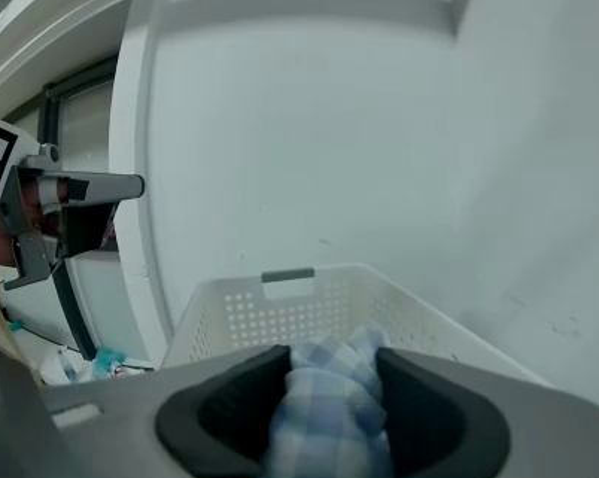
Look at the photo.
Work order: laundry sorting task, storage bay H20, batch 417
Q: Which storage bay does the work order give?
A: Bay H20
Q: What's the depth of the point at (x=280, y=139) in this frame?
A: Approximately 58 cm.
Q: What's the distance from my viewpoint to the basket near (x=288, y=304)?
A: Maybe 35 cm.
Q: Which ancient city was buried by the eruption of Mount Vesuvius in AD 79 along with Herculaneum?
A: Pompeii
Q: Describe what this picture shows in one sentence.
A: A gripper with black fingertips holds a blue and white checked cloth in front of a white perforated plastic basket, with pale walls behind it and another gripper-like device at the left.
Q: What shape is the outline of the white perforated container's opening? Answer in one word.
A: Rectangular
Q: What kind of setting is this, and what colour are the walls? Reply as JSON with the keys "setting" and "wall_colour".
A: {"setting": "indoors", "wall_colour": "white"}
